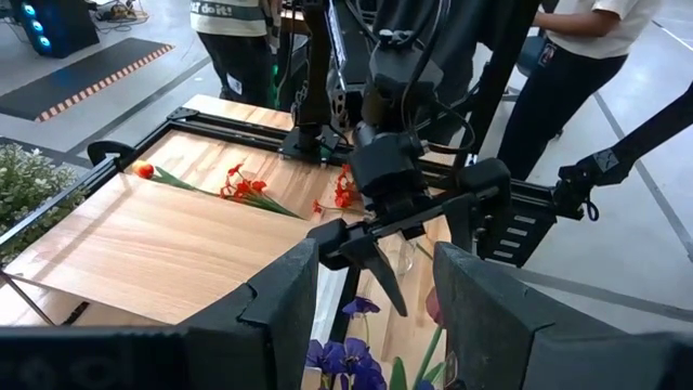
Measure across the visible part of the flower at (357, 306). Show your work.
True size ≈ 2.9 cm
Endpoints: (342, 309), (374, 303)
Size in pixels = √((374 − 342)² + (309 − 303)²) = 33 px
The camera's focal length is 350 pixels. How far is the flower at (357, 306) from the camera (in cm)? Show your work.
Distance from the camera = focal length × true size ÷ size in pixels = 350 × 2.9 ÷ 33 = 30.8 cm
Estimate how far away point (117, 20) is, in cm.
357.4
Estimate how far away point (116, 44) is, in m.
3.157
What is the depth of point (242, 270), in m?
0.438
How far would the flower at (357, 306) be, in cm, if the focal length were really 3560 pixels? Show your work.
Distance from the camera = focal length × true size ÷ size in pixels = 3560 × 2.9 ÷ 33 = 312.8 cm
